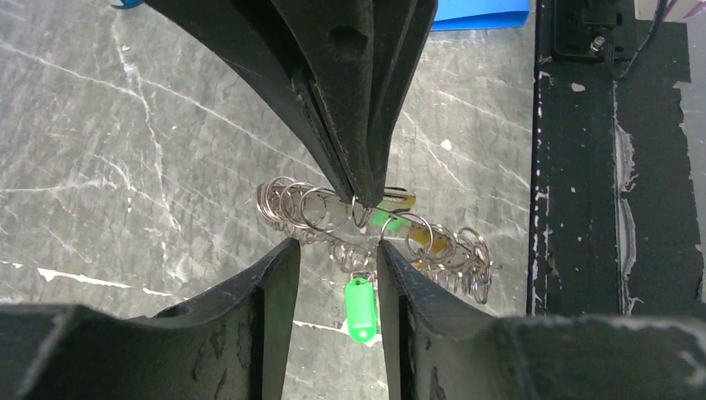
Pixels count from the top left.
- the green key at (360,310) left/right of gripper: Right.
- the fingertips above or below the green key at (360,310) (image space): Above.
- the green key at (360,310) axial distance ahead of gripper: 0.029 metres.
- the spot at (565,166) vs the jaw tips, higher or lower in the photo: Higher.
